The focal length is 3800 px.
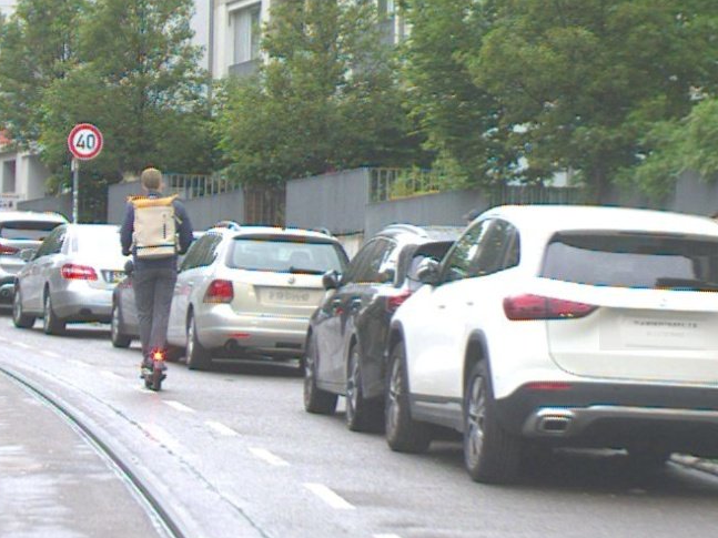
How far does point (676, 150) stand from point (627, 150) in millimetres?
1011

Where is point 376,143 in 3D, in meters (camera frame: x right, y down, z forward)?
(0.26, -1.87, 57.20)

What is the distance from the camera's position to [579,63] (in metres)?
41.5

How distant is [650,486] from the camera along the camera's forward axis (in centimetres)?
2155

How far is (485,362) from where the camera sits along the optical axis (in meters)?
22.7

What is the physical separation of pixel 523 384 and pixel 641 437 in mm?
769

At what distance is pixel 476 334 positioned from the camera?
75.4 feet

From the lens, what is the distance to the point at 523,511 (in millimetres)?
19212

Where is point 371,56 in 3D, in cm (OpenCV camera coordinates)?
(18, -312, 5596)

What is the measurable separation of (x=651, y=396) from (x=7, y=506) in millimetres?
4468

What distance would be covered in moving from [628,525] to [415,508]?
3.63 feet

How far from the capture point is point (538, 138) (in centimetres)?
4504

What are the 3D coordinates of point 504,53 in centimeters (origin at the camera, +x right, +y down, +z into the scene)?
(162, -239, 4244)

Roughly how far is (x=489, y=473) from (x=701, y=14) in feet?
69.3

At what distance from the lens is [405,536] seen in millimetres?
17320

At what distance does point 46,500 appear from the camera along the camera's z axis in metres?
18.6

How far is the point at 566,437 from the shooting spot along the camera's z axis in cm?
2171
